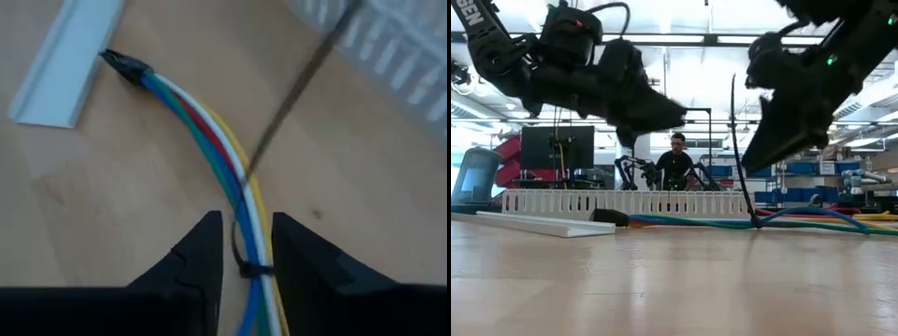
Straight-line range from the fingertips to the slotted white channel @ column 439, row 57: 15.0 cm.
